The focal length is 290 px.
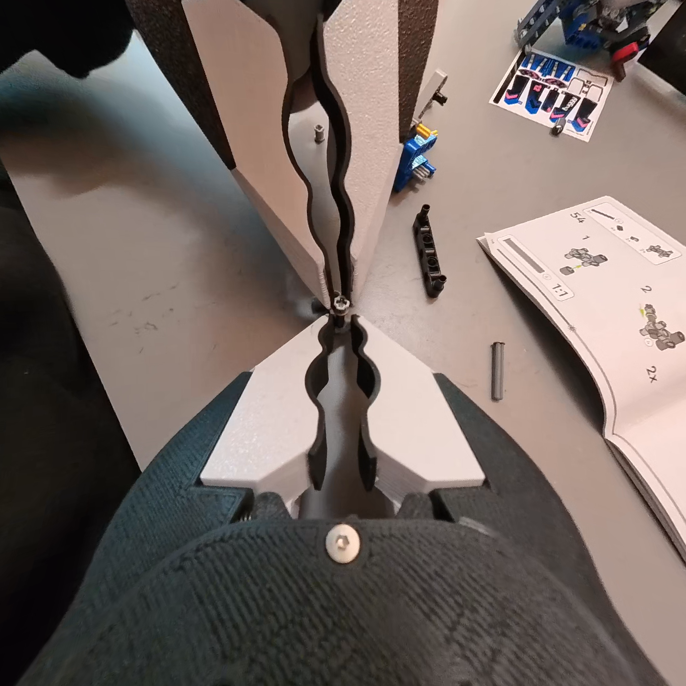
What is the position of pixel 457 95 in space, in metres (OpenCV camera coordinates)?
(0.090, -0.194, 0.225)

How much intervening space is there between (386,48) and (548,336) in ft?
0.510

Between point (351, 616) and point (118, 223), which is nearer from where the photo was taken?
point (351, 616)

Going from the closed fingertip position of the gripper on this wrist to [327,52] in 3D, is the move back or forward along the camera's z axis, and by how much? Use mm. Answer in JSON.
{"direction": "back", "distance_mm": 63}

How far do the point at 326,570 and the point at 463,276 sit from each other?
16.8 centimetres

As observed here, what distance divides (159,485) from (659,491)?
0.204 meters

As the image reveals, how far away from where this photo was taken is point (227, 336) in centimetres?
15.8

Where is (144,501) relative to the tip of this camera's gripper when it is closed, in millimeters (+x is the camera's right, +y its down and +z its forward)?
(-41, 47, -94)

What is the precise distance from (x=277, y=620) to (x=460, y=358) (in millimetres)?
143

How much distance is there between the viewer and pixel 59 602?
0.336ft

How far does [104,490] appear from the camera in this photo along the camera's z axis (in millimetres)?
127

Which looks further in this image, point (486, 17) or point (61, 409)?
point (486, 17)

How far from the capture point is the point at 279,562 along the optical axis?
47mm

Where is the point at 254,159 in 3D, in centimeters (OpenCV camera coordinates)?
(-3.0, -6.2, 9.7)

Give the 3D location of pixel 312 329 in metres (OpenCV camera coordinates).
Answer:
(-0.012, -0.005, 0.116)

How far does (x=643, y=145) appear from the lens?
214 millimetres

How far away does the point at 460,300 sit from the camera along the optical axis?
17.0 centimetres

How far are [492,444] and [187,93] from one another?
0.133 meters

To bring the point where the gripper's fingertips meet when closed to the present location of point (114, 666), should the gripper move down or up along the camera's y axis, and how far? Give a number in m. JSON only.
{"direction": "down", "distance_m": 0.057}

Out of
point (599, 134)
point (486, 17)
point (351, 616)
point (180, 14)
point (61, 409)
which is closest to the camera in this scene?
point (351, 616)

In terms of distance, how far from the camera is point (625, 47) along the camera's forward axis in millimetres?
231

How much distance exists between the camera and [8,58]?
0.543 feet

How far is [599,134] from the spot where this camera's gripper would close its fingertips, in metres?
0.248

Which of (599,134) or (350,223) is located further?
(599,134)

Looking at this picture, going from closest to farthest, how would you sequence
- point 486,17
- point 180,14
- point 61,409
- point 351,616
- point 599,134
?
point 351,616 → point 180,14 → point 61,409 → point 599,134 → point 486,17

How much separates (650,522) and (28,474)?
0.270 meters

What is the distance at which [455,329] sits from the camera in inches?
6.46
